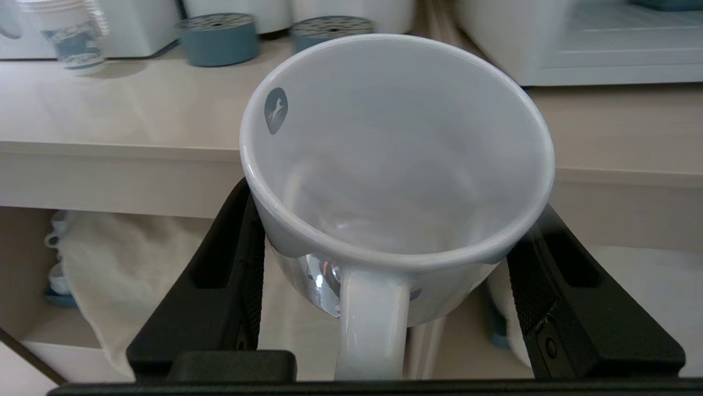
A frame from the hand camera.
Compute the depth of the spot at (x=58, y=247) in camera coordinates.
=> 28.4 inches.
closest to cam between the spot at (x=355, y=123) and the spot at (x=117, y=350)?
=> The spot at (x=355, y=123).
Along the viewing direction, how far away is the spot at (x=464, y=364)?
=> 26.2 inches.
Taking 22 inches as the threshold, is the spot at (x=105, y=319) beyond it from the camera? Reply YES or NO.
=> YES.
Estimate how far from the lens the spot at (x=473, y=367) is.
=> 26.1 inches.
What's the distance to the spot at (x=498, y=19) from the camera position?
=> 17.6 inches.
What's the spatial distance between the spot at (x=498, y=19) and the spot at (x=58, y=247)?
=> 35.0 inches.
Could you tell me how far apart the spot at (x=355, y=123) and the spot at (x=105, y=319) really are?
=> 31.4 inches.
